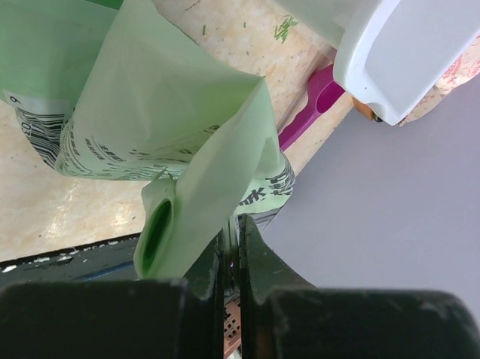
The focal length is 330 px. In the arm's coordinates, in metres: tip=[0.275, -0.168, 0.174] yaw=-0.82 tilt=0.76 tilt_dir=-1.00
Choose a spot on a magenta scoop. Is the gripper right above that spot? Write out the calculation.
Magenta scoop: at (325, 91)
Where the gripper would land: (65, 57)
Gap right in the image ≈ 0.316 m
Gap up in the image ≈ -0.202 m
Image right, in the arm's axes = (cos(yaw), sin(yaw)) = (cos(-0.82), sin(-0.82)) = (0.682, -0.731)
Image up, in the arm's axes = (-sin(yaw), cos(yaw)) = (0.731, 0.682)
Move = gap right · image right + gap up · image up = 0.316 · (0.682, -0.731) + (-0.202) · (0.731, 0.682) = (0.068, -0.369) m
Target = tip + move = (0.275, -0.168) + (0.068, -0.369) = (0.343, -0.537) m
Length of the move = √(0.068² + (-0.369)²) = 0.375 m
Lined up (within 0.02 m)? 0.375 ≥ 0.02, so no
